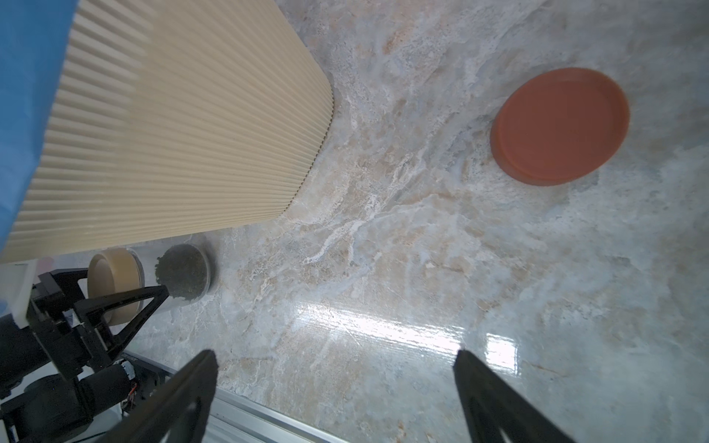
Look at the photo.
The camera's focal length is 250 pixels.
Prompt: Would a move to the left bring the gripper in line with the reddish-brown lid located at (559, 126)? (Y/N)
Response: N

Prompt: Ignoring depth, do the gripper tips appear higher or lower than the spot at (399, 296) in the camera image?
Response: lower

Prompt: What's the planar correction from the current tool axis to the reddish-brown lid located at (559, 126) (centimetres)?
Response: right: 17.1 centimetres, up: 6.3 centimetres

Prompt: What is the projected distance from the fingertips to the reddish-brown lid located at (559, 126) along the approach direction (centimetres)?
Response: ~14.3 centimetres

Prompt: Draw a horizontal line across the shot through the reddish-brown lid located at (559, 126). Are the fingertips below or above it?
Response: below

